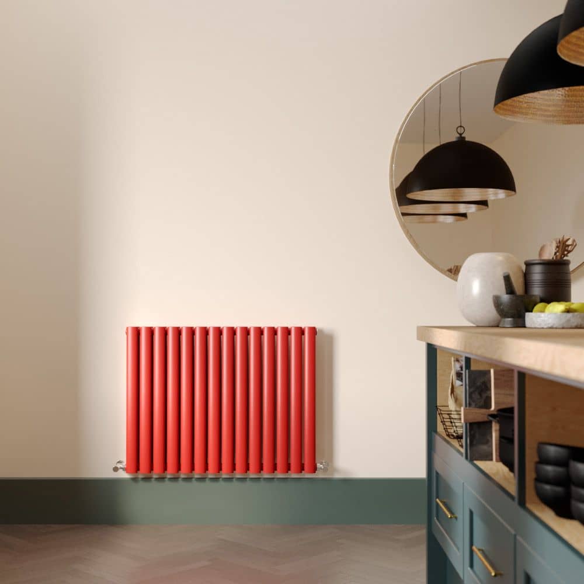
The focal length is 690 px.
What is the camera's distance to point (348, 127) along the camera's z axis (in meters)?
3.29

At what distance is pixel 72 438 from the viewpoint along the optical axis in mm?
3258

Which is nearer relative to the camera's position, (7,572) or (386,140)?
(7,572)

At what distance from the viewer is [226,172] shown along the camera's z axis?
10.8 feet

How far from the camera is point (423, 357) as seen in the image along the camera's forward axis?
10.8 ft

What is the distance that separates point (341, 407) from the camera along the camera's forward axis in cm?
326

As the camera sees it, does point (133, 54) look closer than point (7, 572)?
No

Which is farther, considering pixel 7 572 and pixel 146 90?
pixel 146 90

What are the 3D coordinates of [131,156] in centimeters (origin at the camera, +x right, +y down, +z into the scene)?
(-77, -65, 329)

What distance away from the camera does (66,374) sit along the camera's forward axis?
10.7 ft

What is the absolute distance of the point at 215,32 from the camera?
3291 millimetres

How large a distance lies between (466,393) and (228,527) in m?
1.78

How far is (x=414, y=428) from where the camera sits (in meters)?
3.27

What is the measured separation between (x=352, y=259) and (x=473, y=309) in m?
1.25

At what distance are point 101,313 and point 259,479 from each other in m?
1.08

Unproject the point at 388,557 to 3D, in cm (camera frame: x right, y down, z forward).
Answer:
(39, 108, 279)

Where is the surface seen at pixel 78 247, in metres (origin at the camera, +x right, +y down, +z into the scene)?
(-1.02, -0.21, 3.28)

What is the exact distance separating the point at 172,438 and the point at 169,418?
0.31ft

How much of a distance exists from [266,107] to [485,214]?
3.76 feet

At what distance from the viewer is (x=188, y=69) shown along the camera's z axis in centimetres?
329

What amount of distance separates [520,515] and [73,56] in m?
2.92
